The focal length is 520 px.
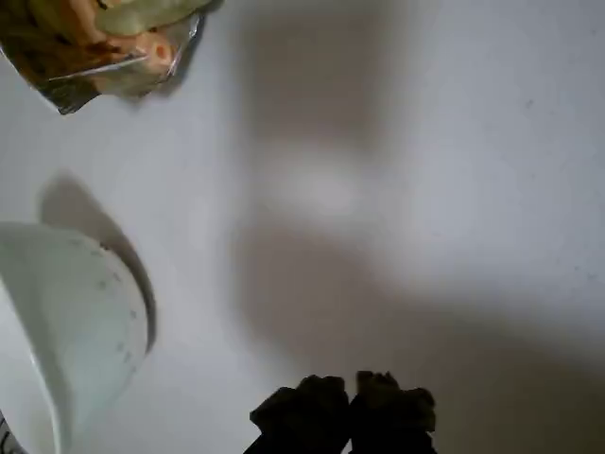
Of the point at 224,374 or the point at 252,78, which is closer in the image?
the point at 252,78

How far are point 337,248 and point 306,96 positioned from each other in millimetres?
47

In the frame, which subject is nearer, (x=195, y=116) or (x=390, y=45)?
(x=390, y=45)

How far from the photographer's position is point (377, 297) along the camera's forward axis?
0.155m

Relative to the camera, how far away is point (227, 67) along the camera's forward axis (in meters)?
0.162

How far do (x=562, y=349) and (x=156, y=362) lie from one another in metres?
0.202

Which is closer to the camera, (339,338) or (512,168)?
(512,168)

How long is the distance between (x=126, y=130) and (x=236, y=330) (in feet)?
0.321

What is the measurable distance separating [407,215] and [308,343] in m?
0.064

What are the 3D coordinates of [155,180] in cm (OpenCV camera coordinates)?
(-7.6, -1.8, 20.2)

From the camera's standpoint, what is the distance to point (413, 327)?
0.151 m

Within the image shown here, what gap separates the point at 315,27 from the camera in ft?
0.458

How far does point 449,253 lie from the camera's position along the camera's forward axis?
13.8 cm

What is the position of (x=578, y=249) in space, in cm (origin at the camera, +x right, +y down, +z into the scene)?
(5.9, 0.6, 11.7)

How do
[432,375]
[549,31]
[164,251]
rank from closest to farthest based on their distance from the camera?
[549,31]
[432,375]
[164,251]

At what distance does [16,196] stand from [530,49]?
0.337 meters

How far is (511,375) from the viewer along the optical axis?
0.448ft

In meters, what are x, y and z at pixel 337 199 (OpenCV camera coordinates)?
(-0.001, -0.007, 0.153)

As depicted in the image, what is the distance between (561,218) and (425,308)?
0.163ft

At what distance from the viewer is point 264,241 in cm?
17.5

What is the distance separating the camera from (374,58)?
0.132m

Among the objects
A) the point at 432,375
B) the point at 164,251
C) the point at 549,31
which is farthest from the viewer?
the point at 164,251

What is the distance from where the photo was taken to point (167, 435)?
27.4 cm
